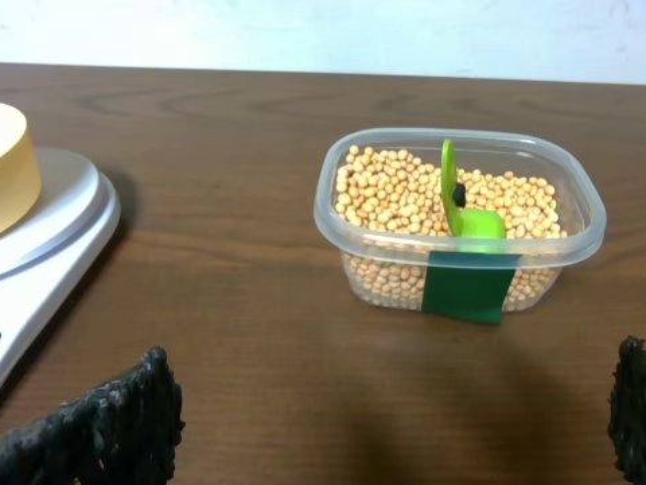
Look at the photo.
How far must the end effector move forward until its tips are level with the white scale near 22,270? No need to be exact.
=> Roughly 0.15 m ahead of the tips.
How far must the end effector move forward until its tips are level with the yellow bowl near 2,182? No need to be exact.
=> Roughly 0.16 m ahead of the tips.
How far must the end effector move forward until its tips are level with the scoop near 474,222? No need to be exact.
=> Roughly 0.15 m ahead of the tips.
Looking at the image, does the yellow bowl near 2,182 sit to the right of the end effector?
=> No.
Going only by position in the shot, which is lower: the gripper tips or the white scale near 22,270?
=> In the shot, the gripper tips appear lower than the white scale near 22,270.
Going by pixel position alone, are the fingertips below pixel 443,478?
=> No.
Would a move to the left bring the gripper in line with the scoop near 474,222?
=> No.
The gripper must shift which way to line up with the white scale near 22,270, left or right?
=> Left, as far as I can tell.
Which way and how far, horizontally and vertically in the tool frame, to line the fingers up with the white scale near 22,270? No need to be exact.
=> Move 0.22 m to the left and 0.05 m down.
